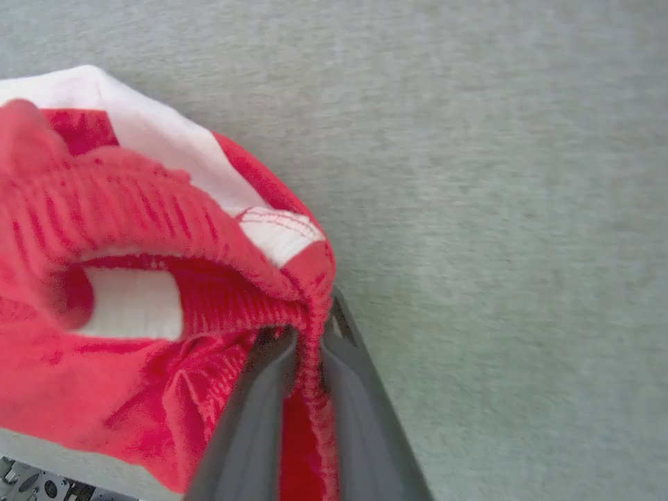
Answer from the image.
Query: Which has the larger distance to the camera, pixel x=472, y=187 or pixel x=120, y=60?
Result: Pixel x=120, y=60
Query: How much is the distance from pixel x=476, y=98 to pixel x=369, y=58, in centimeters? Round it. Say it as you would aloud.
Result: Four centimetres
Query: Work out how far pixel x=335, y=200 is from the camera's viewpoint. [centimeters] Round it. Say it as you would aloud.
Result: Twelve centimetres
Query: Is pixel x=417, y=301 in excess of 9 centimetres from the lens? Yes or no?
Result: Yes
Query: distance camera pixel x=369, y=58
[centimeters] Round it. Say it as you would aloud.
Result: Twelve centimetres
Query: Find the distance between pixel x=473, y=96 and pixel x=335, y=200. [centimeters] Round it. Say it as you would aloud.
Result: Six centimetres
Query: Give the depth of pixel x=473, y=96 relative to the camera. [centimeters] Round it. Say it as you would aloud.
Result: Eleven centimetres
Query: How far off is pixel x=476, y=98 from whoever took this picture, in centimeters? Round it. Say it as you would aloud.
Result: Eleven centimetres
